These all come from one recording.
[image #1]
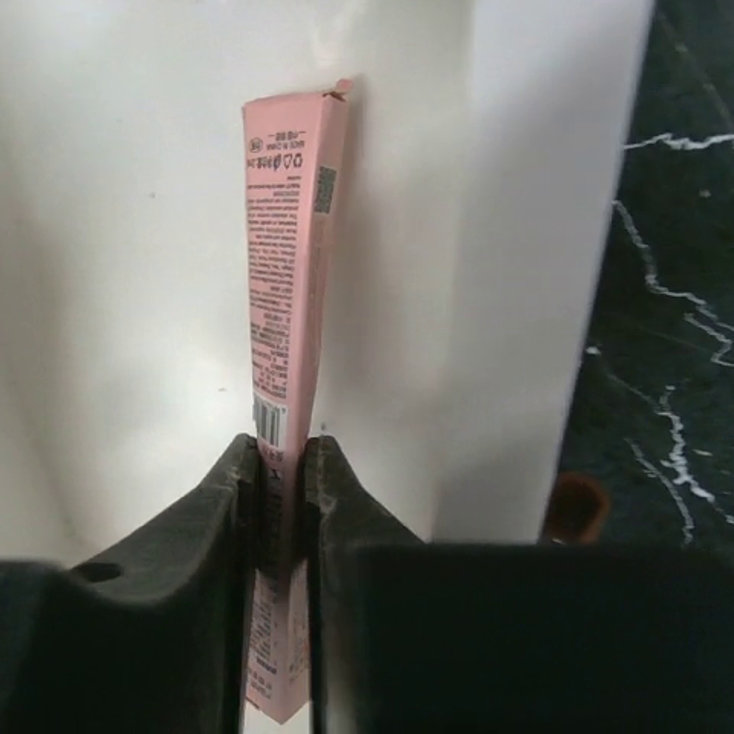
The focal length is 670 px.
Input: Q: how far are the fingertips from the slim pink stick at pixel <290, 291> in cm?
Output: 4.0 centimeters.
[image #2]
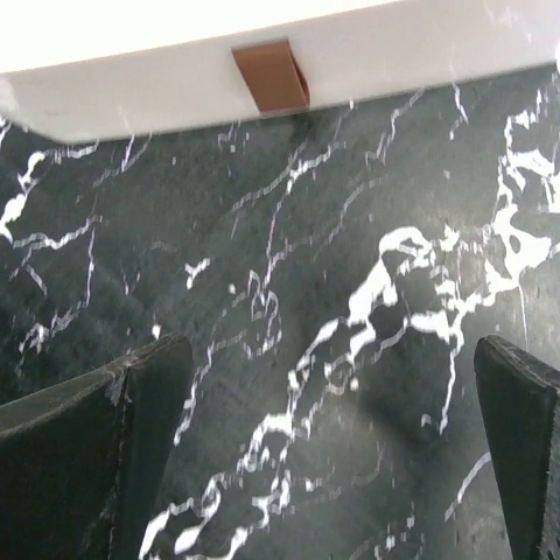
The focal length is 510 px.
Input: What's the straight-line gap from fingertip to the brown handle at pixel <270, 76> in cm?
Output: 10.4 centimeters.
